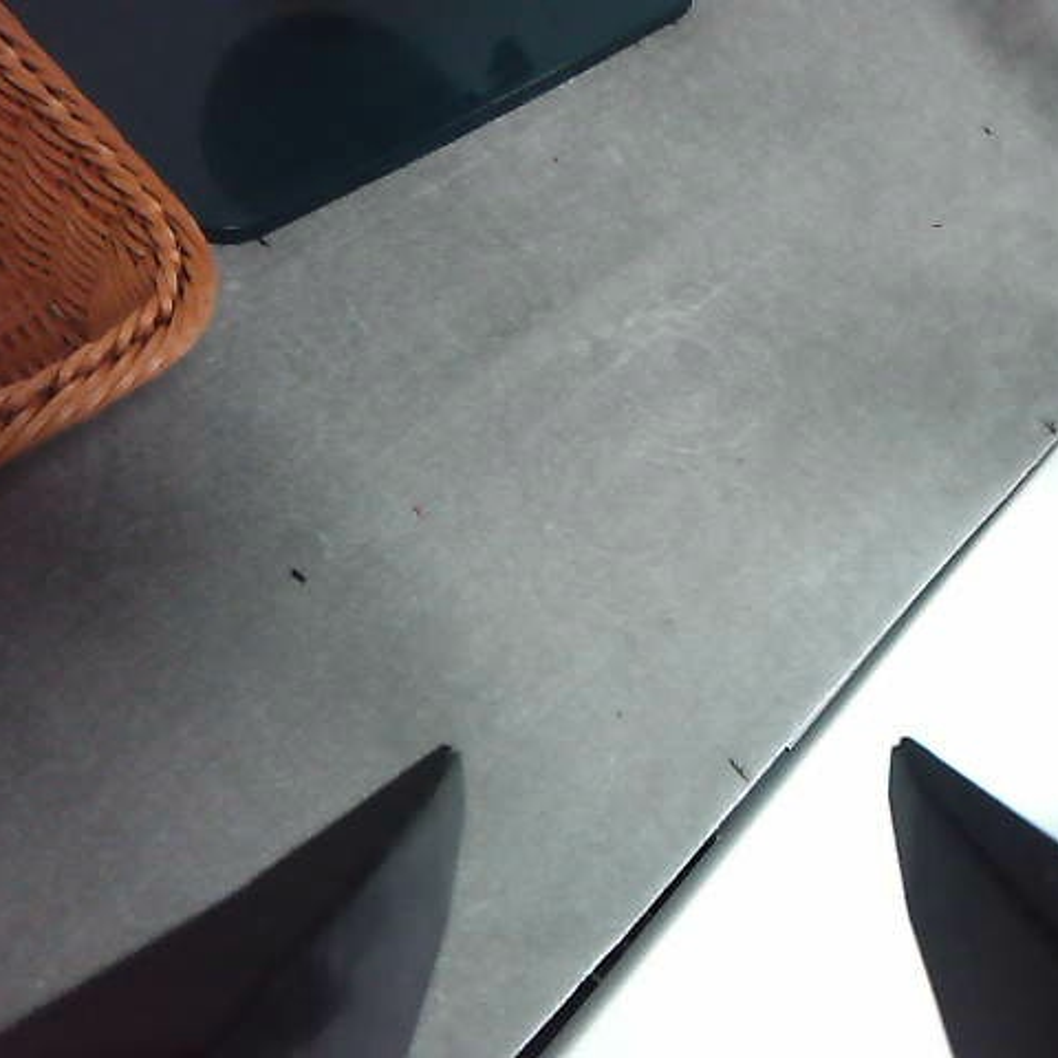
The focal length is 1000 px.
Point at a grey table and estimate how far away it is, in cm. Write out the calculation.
Position in the image: (620, 441)
Opposite edges: (325, 209), (847, 674)
Apparent size = sqrt((847 - 325)**2 + (674 - 209)**2) = 699 px
Physical size ~ 25.5 cm
Depth = focal length * physical size / apparent size = 1000 * 25.5 / 699 = 36.5 cm
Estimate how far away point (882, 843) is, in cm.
35.4
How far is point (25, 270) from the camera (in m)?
0.308
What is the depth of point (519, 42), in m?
0.413
